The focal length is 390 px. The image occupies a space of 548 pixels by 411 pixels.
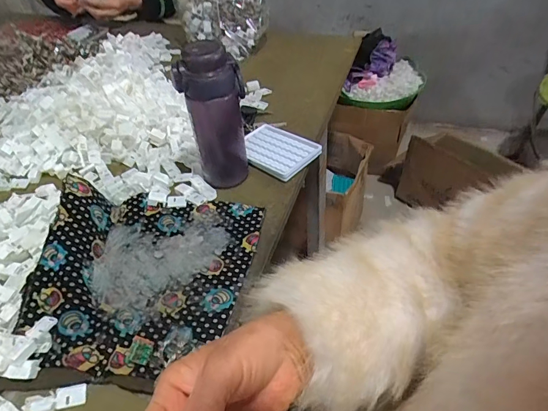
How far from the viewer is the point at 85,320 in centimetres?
44.1

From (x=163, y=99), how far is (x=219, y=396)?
596 mm

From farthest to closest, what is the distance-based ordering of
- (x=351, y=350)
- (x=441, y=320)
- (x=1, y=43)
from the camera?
1. (x=1, y=43)
2. (x=441, y=320)
3. (x=351, y=350)

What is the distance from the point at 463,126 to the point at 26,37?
154.0 cm

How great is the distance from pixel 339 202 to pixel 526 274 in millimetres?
932

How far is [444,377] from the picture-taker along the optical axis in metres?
0.250

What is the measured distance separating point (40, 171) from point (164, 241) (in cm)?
29.5

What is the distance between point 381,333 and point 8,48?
39.65 inches

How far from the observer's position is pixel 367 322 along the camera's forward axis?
0.282m

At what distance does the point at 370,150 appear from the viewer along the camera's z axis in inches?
49.67

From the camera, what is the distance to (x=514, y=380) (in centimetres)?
20.6

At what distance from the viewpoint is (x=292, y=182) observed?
0.602 metres

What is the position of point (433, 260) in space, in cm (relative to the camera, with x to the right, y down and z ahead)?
(13.1, 4.5, 31.7)

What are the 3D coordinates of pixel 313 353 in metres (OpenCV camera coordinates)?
(0.027, 0.102, 0.268)

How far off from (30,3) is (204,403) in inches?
100.44

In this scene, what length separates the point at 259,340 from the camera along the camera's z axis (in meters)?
0.259

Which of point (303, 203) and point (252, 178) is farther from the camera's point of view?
point (303, 203)

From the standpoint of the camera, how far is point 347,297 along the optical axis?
289 mm

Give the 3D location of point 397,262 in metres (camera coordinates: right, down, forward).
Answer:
(0.102, 0.047, 0.320)

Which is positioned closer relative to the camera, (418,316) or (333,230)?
(418,316)

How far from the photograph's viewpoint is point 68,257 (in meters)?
0.467

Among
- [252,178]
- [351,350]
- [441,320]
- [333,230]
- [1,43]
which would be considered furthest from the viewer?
[333,230]
